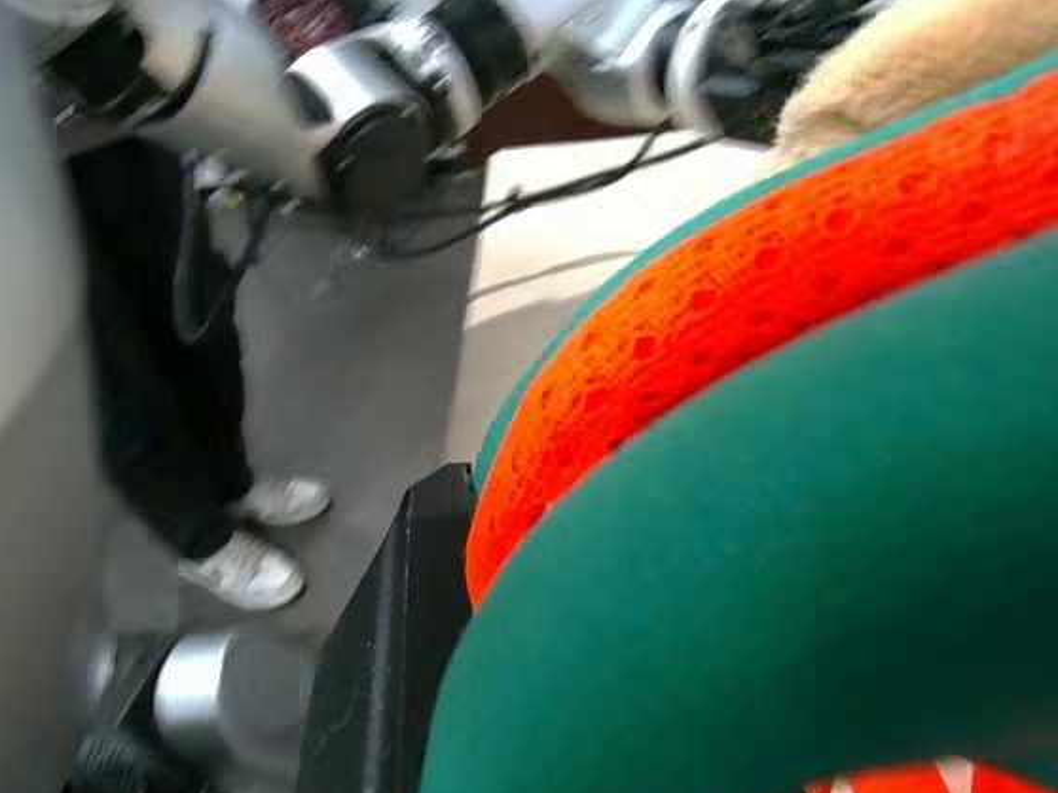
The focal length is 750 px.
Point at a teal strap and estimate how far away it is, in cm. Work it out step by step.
Pixel: (799, 590)
Opposite edges: (687, 405), (809, 780)
Apparent span = sqrt((809 - 687)^2 + (780 - 405)^2) = 394 px
True span: about 2.8 cm
Distance from the camera = focal length * true span / apparent span = 750 * 2.8 / 394 = 5.3 cm
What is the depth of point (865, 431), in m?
0.050
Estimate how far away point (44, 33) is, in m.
0.263
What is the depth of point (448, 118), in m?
0.375
